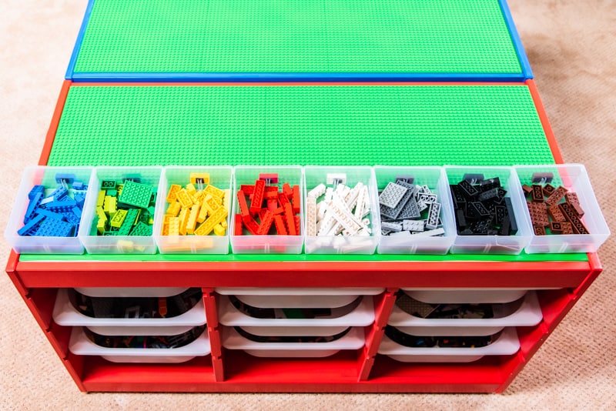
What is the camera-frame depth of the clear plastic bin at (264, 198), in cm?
131.4
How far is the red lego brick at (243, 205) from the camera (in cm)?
137.3
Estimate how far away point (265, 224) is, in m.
1.360
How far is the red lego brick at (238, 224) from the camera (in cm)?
134.4
